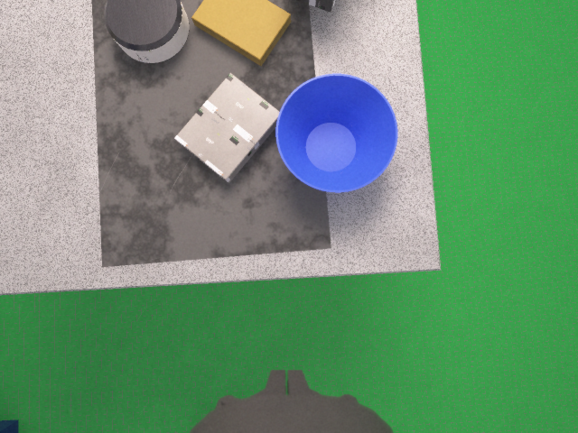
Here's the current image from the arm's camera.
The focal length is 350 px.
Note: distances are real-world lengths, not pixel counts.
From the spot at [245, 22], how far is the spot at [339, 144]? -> about 0.174 meters
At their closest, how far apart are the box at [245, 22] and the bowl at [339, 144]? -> about 0.077 meters
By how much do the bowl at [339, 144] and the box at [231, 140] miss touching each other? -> about 0.021 meters
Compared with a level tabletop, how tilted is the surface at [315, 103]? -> about 60°
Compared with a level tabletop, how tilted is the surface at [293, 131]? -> about 60°
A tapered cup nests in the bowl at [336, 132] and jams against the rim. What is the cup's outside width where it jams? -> about 0.115 meters
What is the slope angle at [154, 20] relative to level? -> about 0°
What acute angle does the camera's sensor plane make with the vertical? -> about 85°
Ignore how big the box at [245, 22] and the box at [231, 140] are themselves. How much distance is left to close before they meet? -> about 0.032 meters
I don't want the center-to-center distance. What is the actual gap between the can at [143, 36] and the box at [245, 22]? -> about 0.006 meters
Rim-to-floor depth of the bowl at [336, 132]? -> about 0.052 meters
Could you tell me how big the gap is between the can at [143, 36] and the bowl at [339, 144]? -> about 0.149 meters
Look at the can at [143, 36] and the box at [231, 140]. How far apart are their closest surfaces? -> about 0.070 meters
